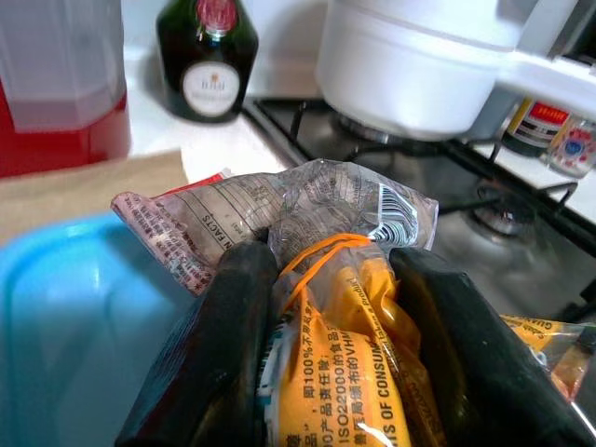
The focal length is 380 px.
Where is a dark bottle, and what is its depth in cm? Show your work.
Location: (208, 37)
Edge pixels: (161, 60), (253, 60)
Size in pixels = 253 − 161 = 92 px
Real size ≈ 8.7 cm
Depth = focal length × real size / size in pixels = 380 × 8.7 / 92 = 35.9 cm
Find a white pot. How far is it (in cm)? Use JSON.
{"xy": [396, 70], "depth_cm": 33.3}
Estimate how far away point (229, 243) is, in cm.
11.1
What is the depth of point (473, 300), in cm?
7.2
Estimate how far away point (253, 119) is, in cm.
42.2
